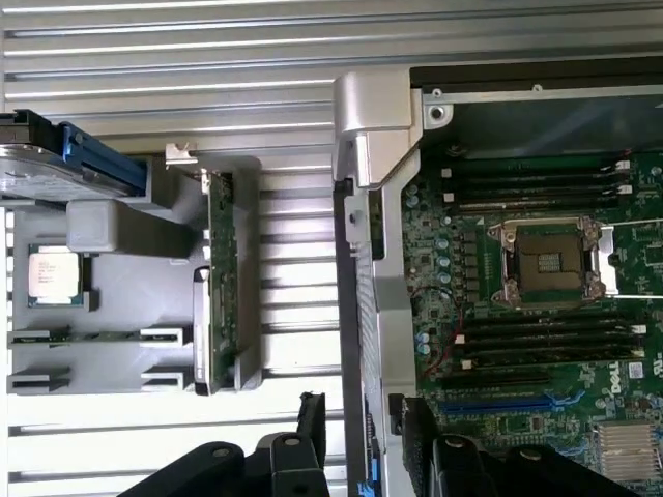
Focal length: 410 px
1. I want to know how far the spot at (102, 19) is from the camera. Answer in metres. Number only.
0.376
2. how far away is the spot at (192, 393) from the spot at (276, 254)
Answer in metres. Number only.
0.145
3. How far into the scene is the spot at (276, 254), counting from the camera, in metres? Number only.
0.368
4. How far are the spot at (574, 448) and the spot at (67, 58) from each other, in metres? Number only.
0.567
